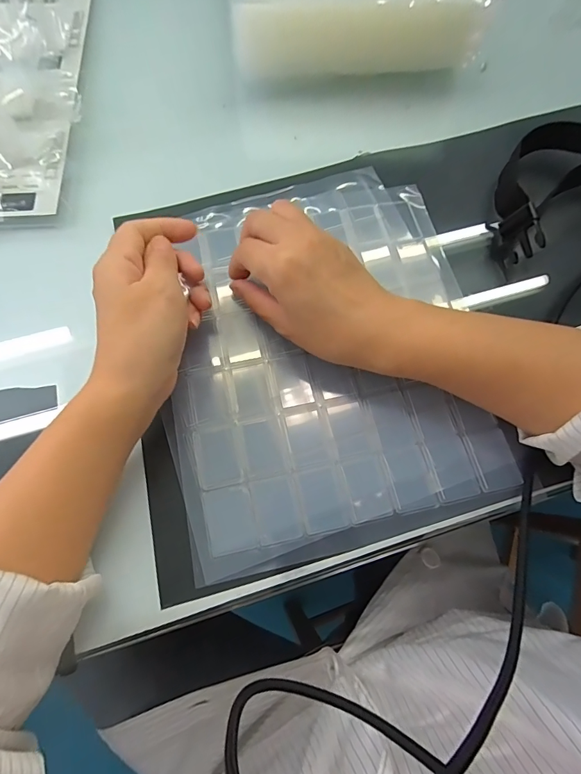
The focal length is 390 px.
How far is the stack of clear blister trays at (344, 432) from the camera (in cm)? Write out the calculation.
Edge pixels: (253, 195), (363, 532)
Physical span ≈ 27.3 cm
Span in the image = sqrt((363 - 253)^2 + (532 - 195)^2) = 354 px
Depth = focal length * physical span / span in the image = 390 * 27.3 / 354 = 30.1 cm
